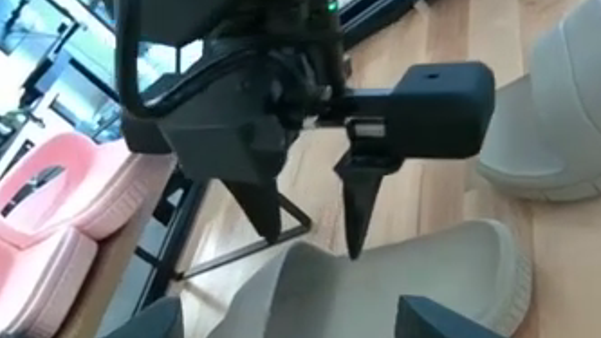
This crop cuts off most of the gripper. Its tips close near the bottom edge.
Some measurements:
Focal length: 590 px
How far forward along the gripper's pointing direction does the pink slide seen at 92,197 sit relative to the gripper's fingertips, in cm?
25 cm.
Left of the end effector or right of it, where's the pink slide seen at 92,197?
Left.
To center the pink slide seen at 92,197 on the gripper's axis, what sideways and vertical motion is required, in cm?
Left by 10 cm, down by 6 cm.
